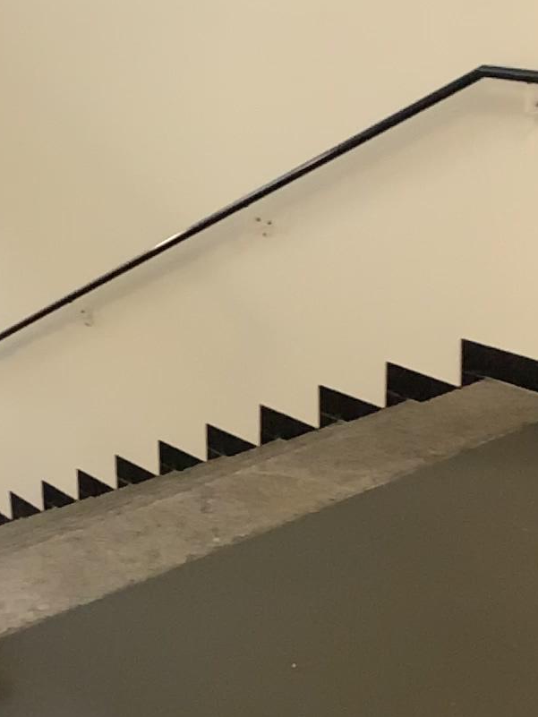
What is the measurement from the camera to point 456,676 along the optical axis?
2.72 meters

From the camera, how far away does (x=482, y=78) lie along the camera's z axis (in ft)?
13.1

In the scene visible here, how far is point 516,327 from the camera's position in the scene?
13.5 feet

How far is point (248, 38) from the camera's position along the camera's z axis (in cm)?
465

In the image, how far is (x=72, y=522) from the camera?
10.7ft

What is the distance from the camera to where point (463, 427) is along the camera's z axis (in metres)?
3.85

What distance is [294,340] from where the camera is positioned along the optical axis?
187 inches

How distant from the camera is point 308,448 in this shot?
12.3 ft

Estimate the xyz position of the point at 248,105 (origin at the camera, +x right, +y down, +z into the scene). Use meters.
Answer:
(-0.07, -0.84, 4.73)

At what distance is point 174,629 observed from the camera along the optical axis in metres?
2.89
